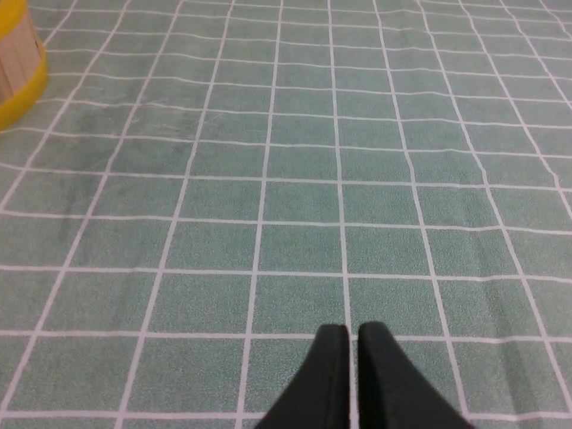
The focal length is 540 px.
<question>depth from camera for pixel (8, 218)
Reply in plain English.</question>
<answer>Maybe 32 cm.</answer>
<question>depth from camera for pixel (135, 233)
Reply in plain English.</question>
<answer>Maybe 31 cm.</answer>
<question>depth from camera for pixel (441, 189)
Reply in plain English.</question>
<answer>Maybe 34 cm.</answer>
<question>depth from camera for pixel (527, 121)
Reply in plain English.</question>
<answer>Maybe 41 cm.</answer>
